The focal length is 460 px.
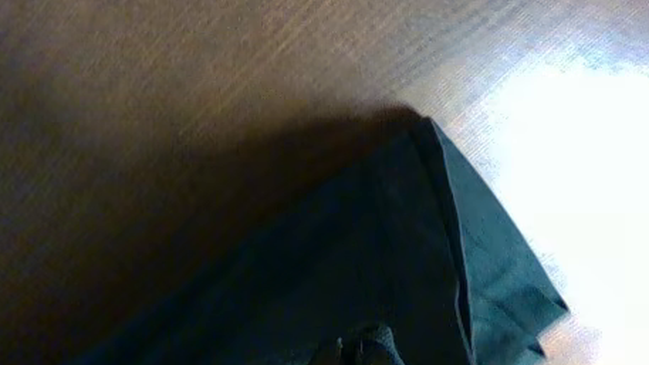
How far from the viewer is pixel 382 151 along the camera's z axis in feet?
0.78

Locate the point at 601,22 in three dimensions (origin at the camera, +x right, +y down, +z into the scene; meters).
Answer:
(0.138, -0.080, 0.222)

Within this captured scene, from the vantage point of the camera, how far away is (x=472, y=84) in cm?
23.0

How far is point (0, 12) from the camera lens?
20.9 centimetres

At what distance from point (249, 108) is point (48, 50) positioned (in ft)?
0.30

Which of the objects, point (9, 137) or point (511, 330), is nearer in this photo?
point (9, 137)

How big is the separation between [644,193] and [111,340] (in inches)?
12.57

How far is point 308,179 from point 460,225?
8.6cm

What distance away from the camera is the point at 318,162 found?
24.0 cm

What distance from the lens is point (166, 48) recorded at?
21.7 centimetres

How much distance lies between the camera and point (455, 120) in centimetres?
23.6

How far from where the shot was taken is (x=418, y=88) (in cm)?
23.0

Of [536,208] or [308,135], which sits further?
[536,208]

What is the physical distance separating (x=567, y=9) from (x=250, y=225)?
0.19 meters

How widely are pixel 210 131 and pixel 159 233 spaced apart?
63 mm

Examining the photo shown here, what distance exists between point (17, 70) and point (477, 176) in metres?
0.23

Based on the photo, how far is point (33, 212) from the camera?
241 mm

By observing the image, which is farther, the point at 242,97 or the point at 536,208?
the point at 536,208

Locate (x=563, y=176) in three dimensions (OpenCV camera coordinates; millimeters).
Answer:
(133, -3, 250)

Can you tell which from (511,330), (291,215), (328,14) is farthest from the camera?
(511,330)

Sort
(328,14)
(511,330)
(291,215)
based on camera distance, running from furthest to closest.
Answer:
(511,330) → (291,215) → (328,14)

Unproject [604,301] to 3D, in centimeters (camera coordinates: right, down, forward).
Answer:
(17.9, 7.6, 28.1)

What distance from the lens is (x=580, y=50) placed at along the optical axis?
227 millimetres
